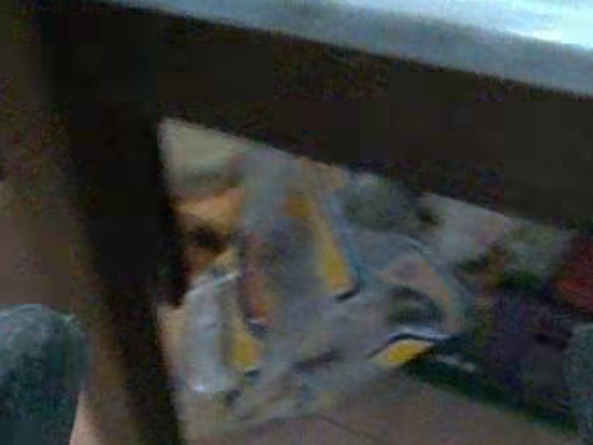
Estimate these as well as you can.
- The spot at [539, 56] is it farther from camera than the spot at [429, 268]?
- No.
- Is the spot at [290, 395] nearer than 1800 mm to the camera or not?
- Yes.
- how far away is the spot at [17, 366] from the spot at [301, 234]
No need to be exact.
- About 775 mm.
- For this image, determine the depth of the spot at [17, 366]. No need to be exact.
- About 77 mm.
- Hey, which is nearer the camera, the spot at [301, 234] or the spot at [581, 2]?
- The spot at [581, 2].
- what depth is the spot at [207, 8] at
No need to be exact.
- About 281 mm.
